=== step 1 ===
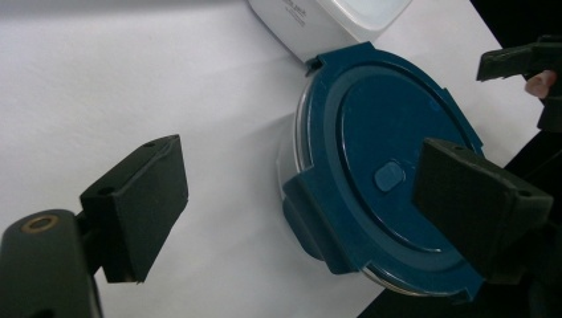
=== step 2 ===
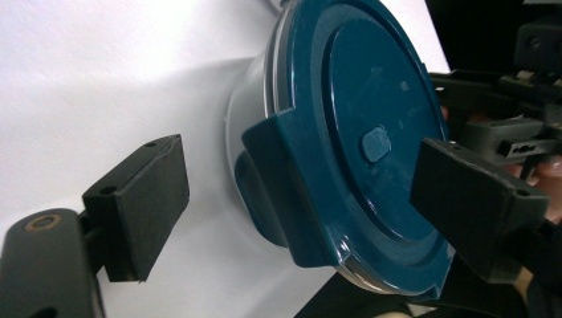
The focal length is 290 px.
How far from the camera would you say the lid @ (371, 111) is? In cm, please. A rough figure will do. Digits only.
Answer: 13
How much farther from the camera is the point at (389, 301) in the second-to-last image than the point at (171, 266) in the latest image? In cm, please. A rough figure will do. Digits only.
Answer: 9
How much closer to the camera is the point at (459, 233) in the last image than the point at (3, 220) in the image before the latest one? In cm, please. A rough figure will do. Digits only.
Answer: 5
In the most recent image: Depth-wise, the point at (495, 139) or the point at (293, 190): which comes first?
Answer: point at (293, 190)
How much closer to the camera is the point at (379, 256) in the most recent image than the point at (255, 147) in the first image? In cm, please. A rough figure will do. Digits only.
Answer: 9
